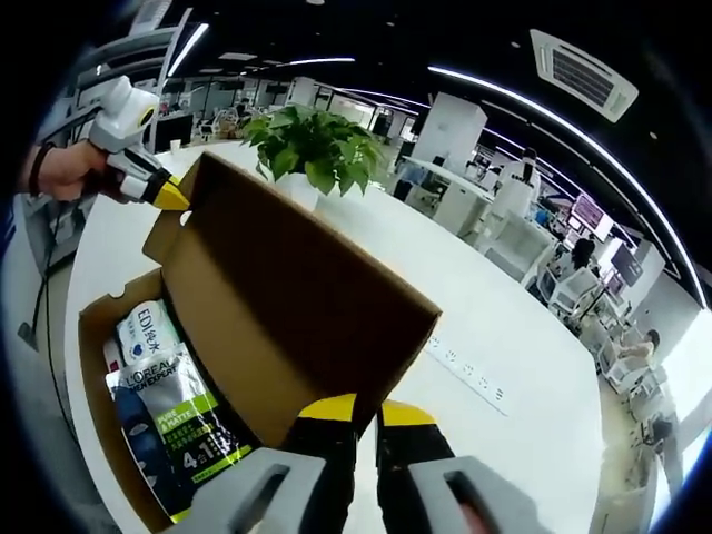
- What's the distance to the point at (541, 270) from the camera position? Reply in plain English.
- In this image, the depth of the point at (541, 270) is roughly 2.13 m.
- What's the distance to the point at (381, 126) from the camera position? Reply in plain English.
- In this image, the depth of the point at (381, 126) is roughly 5.15 m.
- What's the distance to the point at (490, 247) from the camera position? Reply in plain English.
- In this image, the depth of the point at (490, 247) is roughly 1.73 m.
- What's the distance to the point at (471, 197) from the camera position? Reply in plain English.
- In this image, the depth of the point at (471, 197) is roughly 2.58 m.
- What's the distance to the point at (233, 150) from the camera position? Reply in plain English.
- In this image, the depth of the point at (233, 150) is roughly 1.00 m.
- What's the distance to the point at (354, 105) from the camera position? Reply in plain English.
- In this image, the depth of the point at (354, 105) is roughly 4.94 m.
